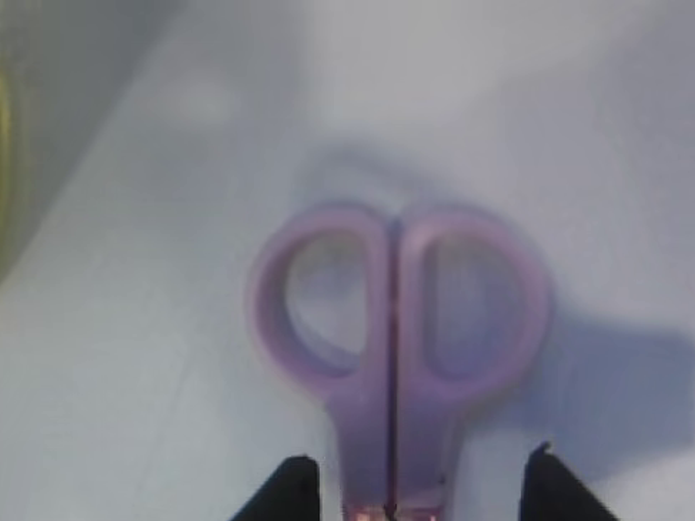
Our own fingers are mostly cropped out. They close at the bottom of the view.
1. Hey, is the pink scissors seen at column 396, row 364 within 2 in of your fingertips right now? (yes/no)
Yes.
